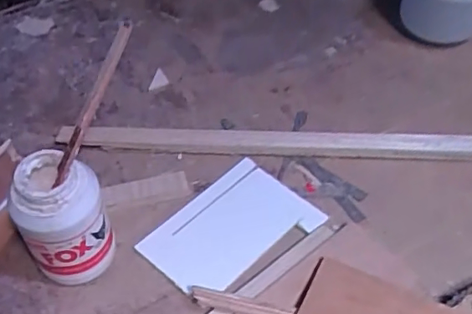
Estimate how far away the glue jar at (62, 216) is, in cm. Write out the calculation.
Edges: (61, 151), (61, 284)
Actual size ≈ 15.1 cm
Size in pixels = 284 - 151 = 133 px
Focal length ≈ 550 px
Distance = focal length · actual size / size in pixels = 550 · 15.1 / 133 = 62.4 cm
